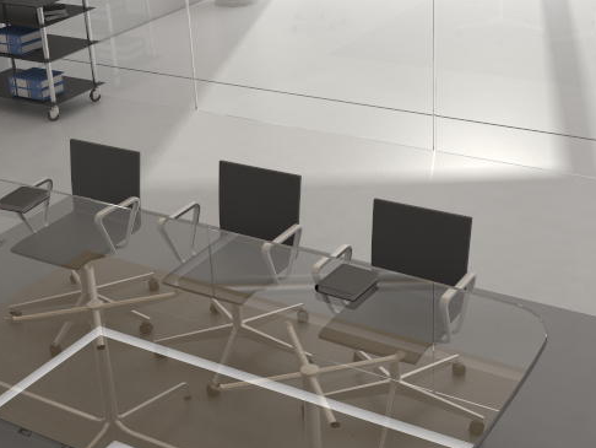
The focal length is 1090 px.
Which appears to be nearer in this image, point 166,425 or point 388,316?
point 166,425

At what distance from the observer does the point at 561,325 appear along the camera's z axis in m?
4.98

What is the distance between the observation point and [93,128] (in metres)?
7.61

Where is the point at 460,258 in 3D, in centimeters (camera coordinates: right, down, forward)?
(63, 13, 426)

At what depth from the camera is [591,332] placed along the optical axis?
193 inches

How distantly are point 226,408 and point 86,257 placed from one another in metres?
1.20

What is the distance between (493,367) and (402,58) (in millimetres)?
3656

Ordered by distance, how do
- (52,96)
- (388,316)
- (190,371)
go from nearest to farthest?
(190,371), (388,316), (52,96)

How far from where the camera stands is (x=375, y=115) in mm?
7041

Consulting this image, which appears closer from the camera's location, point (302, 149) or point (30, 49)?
point (302, 149)

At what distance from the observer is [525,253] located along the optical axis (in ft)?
18.5

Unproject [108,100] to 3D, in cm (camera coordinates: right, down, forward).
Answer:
(-143, -94, 815)

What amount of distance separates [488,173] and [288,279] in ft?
9.38

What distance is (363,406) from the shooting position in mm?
3267

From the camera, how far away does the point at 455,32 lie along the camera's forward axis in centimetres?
651

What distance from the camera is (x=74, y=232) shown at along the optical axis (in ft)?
14.6

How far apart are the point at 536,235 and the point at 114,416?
3.15 m

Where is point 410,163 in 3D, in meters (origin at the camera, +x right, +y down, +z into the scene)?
(0.69, -0.37, 6.75)

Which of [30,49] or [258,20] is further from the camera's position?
[30,49]

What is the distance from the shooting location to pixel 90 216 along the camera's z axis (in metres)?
4.57

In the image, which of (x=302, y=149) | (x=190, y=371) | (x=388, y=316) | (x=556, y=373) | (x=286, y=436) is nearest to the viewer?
(x=286, y=436)

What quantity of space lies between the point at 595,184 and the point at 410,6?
153 cm

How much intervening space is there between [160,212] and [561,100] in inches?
95.0
